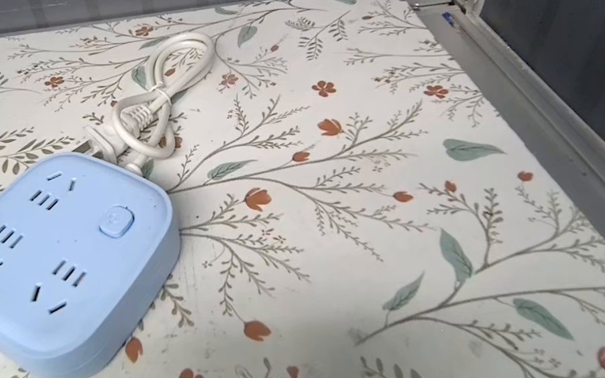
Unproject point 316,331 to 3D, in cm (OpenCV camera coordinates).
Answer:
(0.4, 6.0, 21.6)

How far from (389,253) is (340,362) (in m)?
0.061

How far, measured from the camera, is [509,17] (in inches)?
17.62

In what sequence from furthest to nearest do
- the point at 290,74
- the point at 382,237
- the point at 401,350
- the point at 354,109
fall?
the point at 290,74, the point at 354,109, the point at 382,237, the point at 401,350

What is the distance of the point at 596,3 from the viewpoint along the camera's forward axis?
0.361 metres

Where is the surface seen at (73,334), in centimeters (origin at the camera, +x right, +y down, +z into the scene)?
(-9.3, 5.6, 17.2)

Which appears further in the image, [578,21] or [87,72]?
[578,21]

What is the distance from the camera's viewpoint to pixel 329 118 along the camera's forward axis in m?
0.311

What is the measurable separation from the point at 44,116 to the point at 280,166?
18.0 cm

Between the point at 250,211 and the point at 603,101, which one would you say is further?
the point at 603,101

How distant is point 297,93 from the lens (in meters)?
0.327

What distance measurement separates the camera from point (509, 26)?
0.452 m

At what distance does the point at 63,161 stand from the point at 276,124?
5.49 inches

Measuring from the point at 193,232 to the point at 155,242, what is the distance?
1.63 inches

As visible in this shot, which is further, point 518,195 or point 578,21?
point 578,21

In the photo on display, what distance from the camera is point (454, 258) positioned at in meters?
0.248

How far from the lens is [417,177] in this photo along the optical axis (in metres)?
0.281

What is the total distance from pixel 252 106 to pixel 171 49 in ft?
0.313

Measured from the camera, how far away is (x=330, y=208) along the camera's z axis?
0.860 ft

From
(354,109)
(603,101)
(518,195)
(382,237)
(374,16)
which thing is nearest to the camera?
(382,237)

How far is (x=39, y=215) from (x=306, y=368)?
0.145m

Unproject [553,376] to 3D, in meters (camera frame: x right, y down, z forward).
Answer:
(0.097, 0.069, 0.215)

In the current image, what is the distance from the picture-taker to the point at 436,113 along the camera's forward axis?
31.9 cm
